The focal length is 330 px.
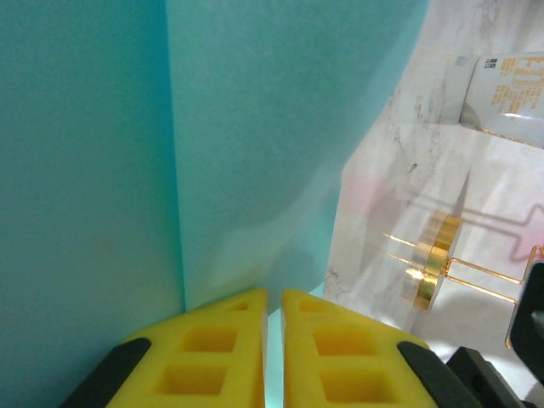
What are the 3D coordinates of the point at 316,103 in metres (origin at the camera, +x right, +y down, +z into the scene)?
(0.012, -0.026, 0.088)

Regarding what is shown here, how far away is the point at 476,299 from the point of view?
0.585 metres

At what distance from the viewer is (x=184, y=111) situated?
59 mm

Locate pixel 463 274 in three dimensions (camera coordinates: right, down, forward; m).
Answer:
(0.351, 0.132, 0.601)

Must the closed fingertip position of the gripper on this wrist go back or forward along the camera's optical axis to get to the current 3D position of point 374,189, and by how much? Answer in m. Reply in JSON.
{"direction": "forward", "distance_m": 0.066}

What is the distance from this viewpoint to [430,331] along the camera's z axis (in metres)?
0.627

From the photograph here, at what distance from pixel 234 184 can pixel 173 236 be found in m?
0.017

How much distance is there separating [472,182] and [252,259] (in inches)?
25.00

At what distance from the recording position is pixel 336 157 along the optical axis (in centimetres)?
11.0

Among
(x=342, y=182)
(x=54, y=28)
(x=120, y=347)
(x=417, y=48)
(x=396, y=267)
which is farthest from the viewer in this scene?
(x=396, y=267)

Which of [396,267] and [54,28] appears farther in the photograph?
[396,267]

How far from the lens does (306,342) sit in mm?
63

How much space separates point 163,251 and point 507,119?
12.64 inches

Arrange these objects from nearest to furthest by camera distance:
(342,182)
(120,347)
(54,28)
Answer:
(54,28) → (120,347) → (342,182)

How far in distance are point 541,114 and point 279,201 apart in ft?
0.937

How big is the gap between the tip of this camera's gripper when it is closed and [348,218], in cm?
6.2

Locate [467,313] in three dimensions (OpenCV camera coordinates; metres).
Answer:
(0.354, 0.199, 0.592)

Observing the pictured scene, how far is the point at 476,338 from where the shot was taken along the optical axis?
0.583 metres

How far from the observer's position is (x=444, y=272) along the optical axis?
1.631ft

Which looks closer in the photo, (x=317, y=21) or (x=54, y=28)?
(x=54, y=28)

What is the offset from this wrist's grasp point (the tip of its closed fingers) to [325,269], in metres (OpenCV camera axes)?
(0.021, -0.003, 0.040)

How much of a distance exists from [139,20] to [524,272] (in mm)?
684

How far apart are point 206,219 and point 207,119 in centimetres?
2.1

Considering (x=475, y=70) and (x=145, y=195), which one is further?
(x=475, y=70)

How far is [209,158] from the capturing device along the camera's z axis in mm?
66

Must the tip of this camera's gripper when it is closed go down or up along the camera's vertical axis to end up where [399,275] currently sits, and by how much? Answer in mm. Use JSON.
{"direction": "down", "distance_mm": 38}

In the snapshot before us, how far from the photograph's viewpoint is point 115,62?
0.046 meters
